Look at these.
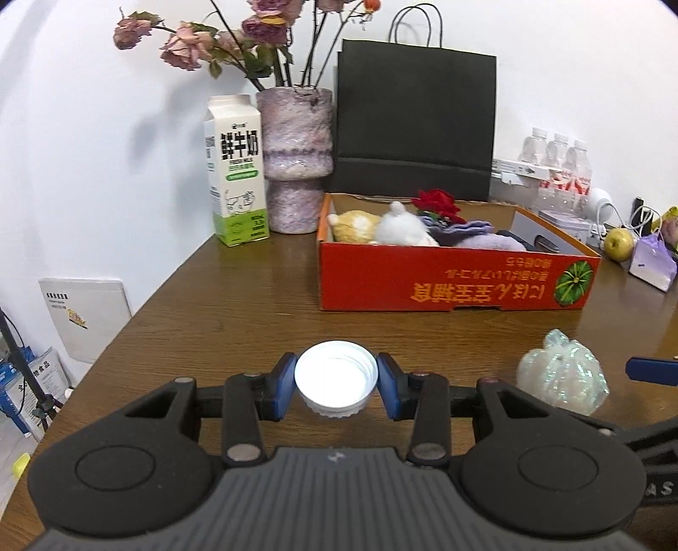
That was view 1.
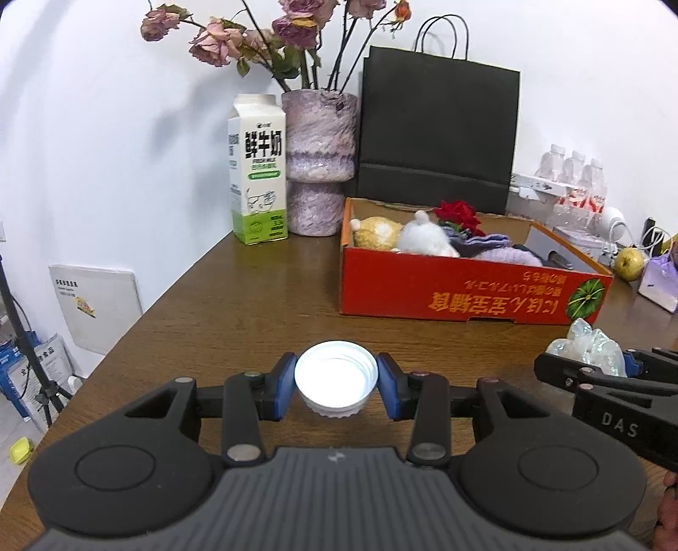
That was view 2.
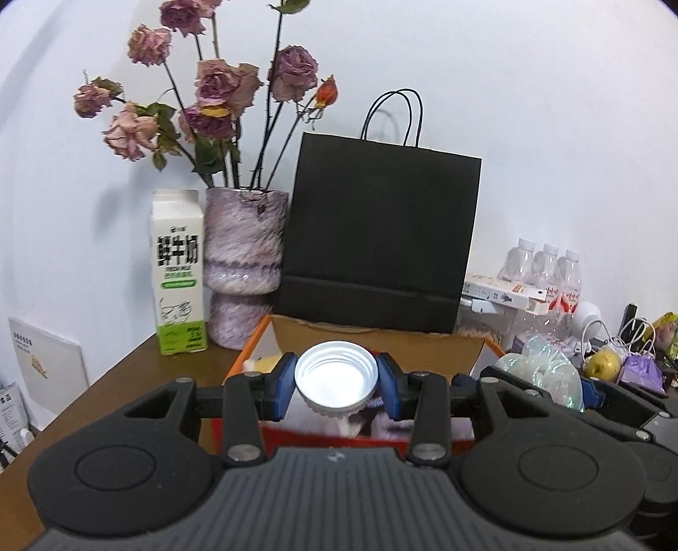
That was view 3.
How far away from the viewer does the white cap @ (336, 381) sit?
Approximately 138mm
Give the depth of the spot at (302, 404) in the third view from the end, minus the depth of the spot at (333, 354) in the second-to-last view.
58mm
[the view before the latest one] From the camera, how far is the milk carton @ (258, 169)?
Approximately 436mm
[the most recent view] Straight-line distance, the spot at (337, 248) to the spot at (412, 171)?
Approximately 147mm
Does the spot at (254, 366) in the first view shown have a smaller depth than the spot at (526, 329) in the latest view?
Yes
